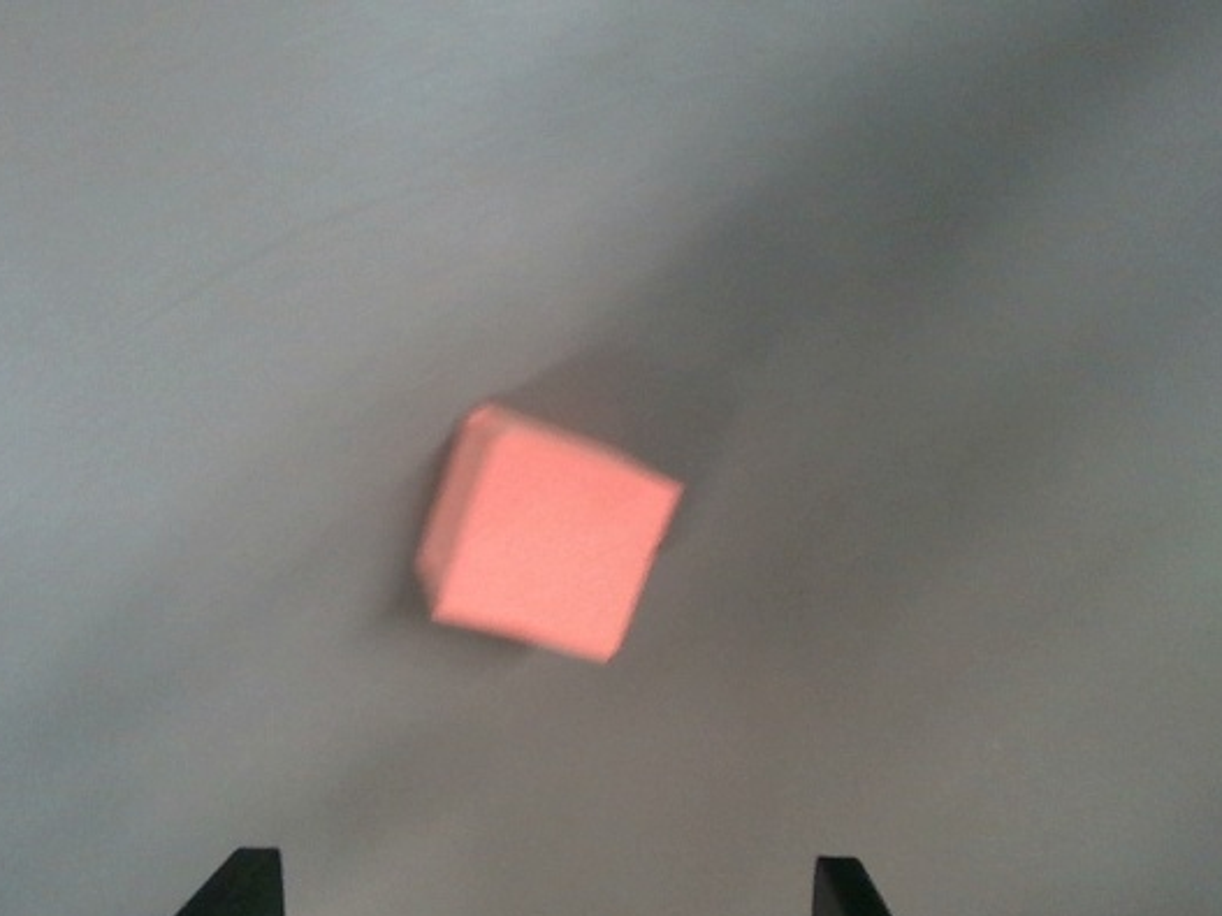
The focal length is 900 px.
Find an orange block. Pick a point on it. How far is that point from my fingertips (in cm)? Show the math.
Where the fingertips would meet: pixel (549, 906), depth ≈ 16.4 cm
Orange block: pixel (548, 522), depth ≈ 26.4 cm
Ahead = object depth - fingertip depth = 26.4 - 16.4 = 10.0 cm
Right of the fingertips ≈ -0.6 cm
Down from the fingertips ≈ -7.5 cm
Straight-line distance = √(ahead² + right² + down²) = √(10.0² + (-0.6)² + (-7.5)²) = 12.5 cm
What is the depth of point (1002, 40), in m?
0.327
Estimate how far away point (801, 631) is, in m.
0.378
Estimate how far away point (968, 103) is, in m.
0.330
